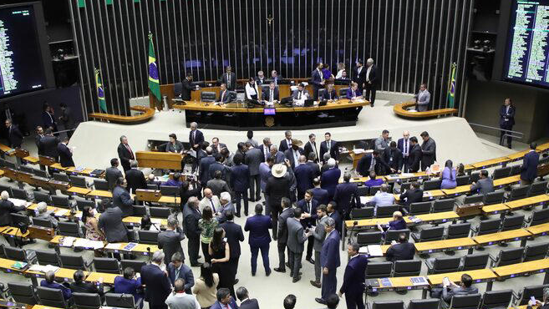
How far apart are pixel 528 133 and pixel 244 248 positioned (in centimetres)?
1052

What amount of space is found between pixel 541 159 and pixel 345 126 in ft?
17.1

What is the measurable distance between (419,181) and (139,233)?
21.1 feet

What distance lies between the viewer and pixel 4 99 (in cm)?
1467

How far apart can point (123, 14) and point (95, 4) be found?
92cm

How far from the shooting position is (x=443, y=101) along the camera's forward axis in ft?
57.8

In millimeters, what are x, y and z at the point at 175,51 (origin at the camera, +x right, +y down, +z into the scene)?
(-3355, -3511, 18670)

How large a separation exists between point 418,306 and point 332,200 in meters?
3.38

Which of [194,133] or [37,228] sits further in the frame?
[194,133]

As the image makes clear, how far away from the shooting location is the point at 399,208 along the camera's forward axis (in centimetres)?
1054

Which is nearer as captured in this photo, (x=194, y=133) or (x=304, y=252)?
(x=304, y=252)

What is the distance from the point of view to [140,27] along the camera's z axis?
59.0 ft

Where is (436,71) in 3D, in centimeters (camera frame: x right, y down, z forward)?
(515, -264, 1748)

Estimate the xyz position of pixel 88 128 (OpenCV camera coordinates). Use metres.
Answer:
(-5.30, -0.75, 15.68)

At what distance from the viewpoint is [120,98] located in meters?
18.2

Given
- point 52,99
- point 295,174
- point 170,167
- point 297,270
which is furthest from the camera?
point 52,99

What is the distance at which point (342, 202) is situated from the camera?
10.2m

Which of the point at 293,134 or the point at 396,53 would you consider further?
the point at 396,53

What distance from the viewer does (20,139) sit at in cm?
1511

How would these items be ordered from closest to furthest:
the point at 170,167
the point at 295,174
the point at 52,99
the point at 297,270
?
the point at 297,270 → the point at 295,174 → the point at 170,167 → the point at 52,99

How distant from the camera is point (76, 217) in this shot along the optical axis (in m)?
10.7

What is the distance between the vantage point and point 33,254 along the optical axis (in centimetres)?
947

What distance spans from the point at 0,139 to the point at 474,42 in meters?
14.7
